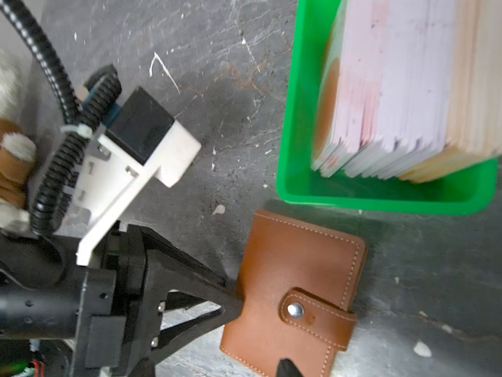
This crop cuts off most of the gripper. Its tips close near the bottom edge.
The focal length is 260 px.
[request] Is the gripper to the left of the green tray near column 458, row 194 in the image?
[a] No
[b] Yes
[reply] [b]
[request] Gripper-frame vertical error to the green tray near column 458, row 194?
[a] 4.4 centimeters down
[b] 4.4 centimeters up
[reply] [b]
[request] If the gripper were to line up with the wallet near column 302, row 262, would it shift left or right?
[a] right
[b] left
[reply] [a]
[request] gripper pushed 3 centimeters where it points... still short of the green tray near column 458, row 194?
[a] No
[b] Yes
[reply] [b]
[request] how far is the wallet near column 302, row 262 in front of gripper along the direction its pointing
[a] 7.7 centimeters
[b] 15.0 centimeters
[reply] [a]
